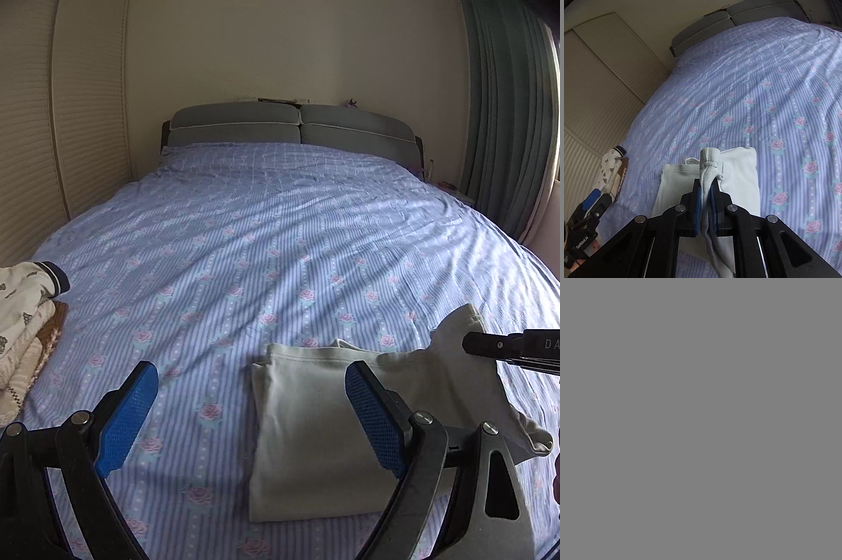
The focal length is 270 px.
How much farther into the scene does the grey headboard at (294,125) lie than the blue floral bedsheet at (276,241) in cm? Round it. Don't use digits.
One hundred eight centimetres.
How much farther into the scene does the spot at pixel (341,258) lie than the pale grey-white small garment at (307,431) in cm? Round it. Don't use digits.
Twenty-four centimetres.
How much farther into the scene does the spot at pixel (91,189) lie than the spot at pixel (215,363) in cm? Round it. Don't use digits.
One hundred eleven centimetres.
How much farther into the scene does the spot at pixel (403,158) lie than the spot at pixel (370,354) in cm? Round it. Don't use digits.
One hundred thirty-one centimetres.
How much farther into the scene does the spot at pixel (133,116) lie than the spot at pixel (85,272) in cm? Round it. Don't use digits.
One hundred twenty-five centimetres.
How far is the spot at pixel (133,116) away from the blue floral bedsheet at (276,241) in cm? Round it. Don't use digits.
Two hundred ten centimetres.
